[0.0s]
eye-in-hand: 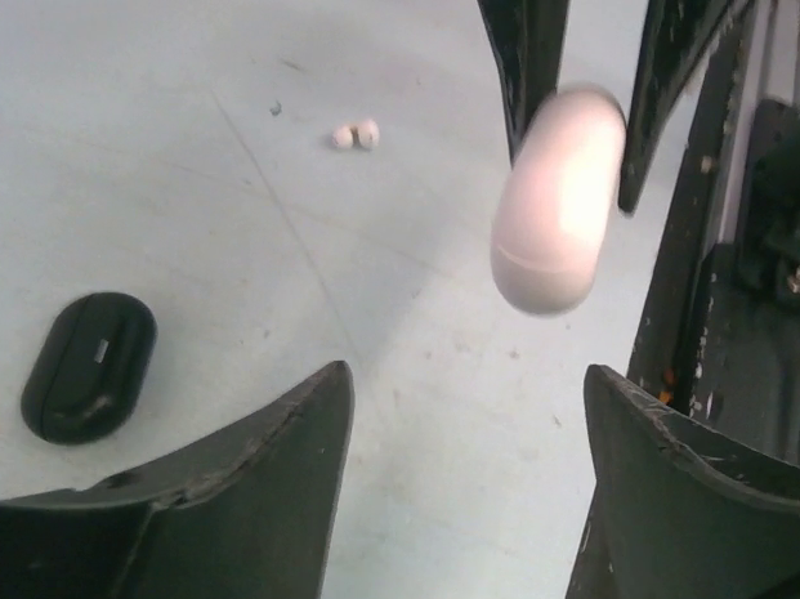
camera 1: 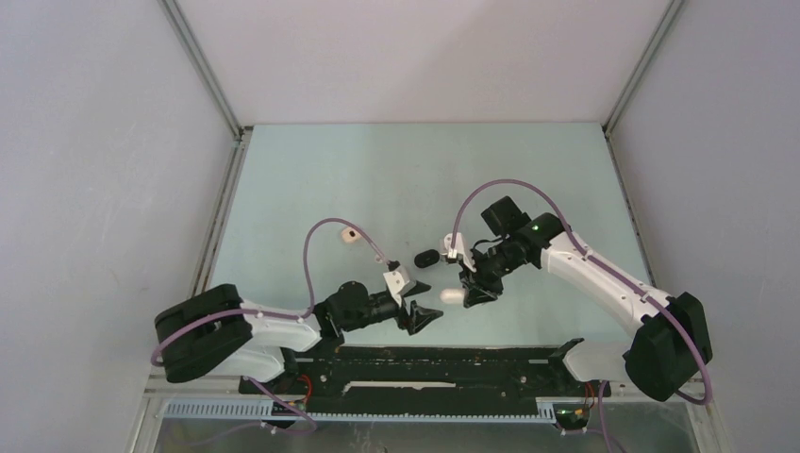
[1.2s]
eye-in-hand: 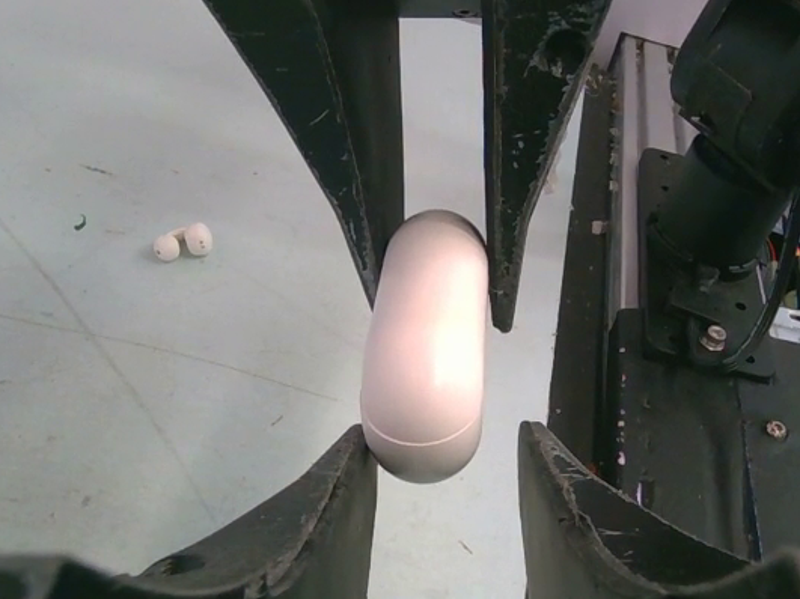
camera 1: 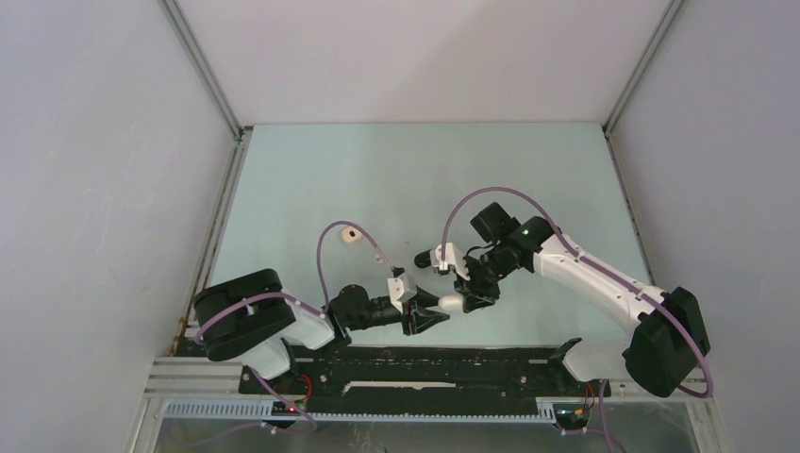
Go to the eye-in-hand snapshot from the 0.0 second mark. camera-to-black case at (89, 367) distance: 21.6 cm.
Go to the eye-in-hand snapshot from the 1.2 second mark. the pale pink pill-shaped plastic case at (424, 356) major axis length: 5.9 cm.
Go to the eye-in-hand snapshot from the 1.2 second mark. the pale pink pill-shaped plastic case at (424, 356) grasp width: 2.4 cm.
